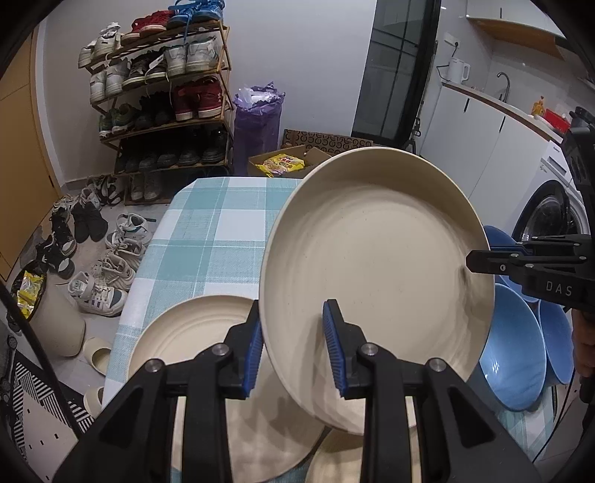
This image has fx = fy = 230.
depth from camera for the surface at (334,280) Maybe 13.9 cm.
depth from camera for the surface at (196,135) Maybe 95.3 cm.
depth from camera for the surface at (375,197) Maybe 16.0 cm.
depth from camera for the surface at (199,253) Maybe 30.4 cm.
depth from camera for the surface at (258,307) Maybe 10.5 cm.
